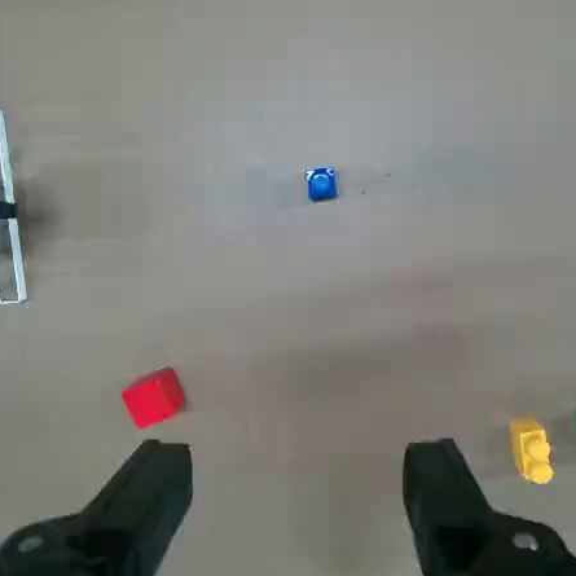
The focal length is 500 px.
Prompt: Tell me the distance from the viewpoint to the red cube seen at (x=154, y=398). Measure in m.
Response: Looks like 0.573 m.

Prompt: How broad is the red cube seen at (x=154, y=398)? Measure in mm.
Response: I'd say 63 mm.

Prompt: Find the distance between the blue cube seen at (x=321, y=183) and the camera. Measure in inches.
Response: 21.3 in from the camera.

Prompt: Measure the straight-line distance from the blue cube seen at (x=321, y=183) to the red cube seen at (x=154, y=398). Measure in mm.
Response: It's about 309 mm.

